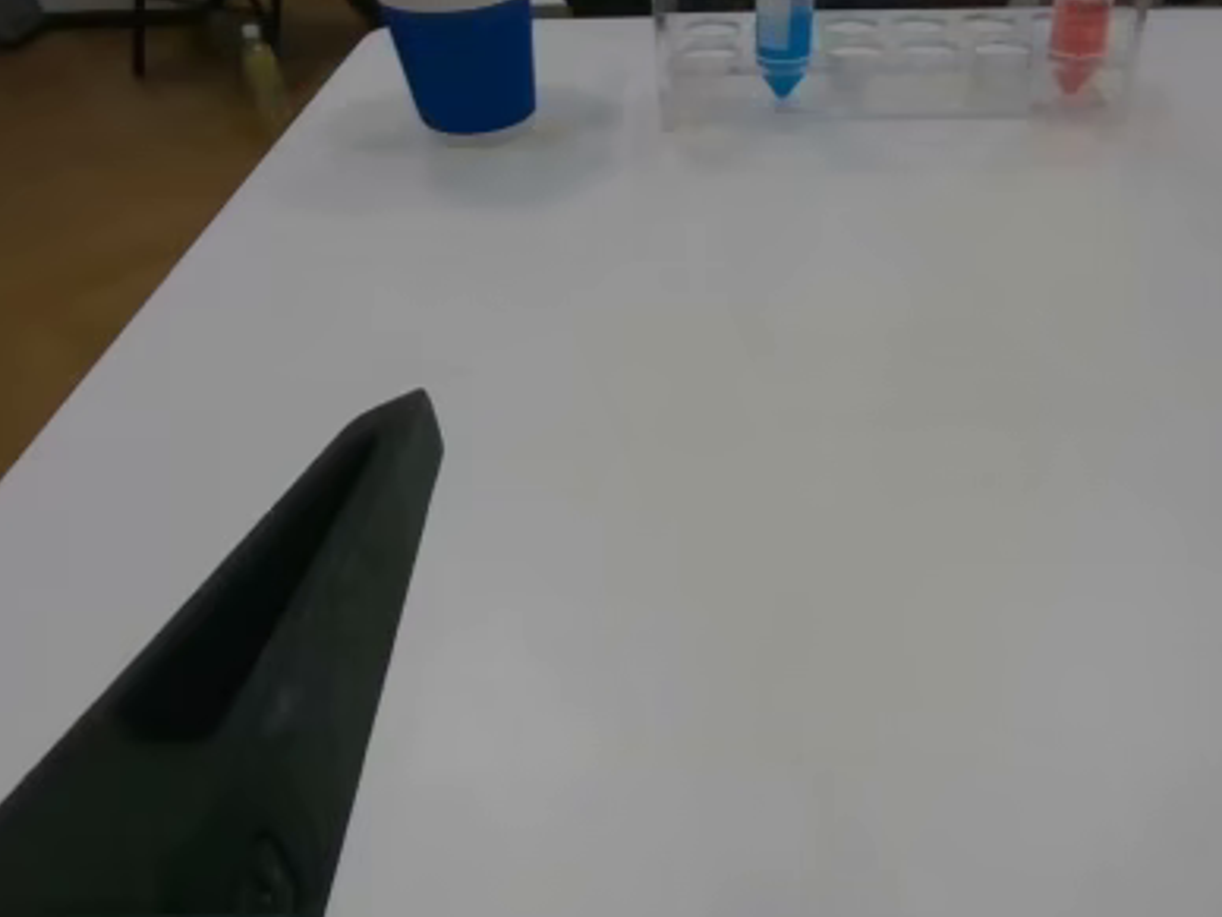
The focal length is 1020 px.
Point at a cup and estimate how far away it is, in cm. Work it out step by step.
Pixel: (448, 42)
Opposite edges: (387, 27), (529, 23)
Size in the image = √((529 − 387)² + (27 − 23)²) = 142 px
Actual size ≈ 6.4 cm
Distance from the camera = focal length × actual size / size in the image = 1020 × 6.4 / 142 = 46.0 cm
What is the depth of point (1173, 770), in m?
0.247
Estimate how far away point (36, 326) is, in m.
1.691
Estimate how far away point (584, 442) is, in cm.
33.8
